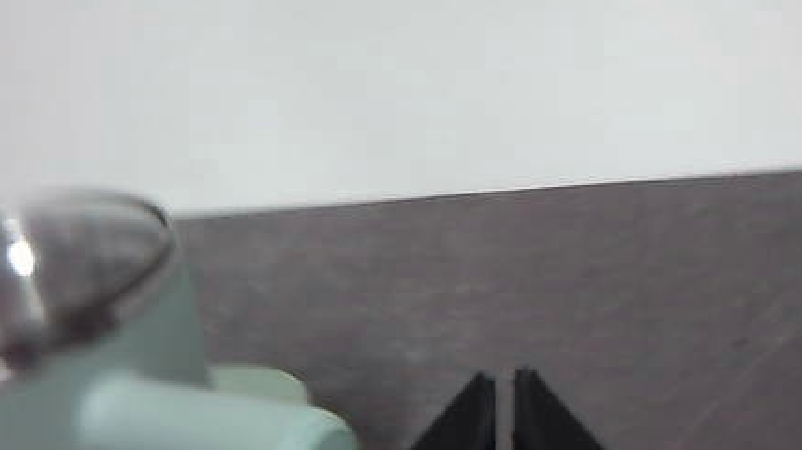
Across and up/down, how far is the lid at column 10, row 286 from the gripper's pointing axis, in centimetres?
19.3 to the left and 7.9 down

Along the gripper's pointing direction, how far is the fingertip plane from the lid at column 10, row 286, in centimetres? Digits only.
19.2

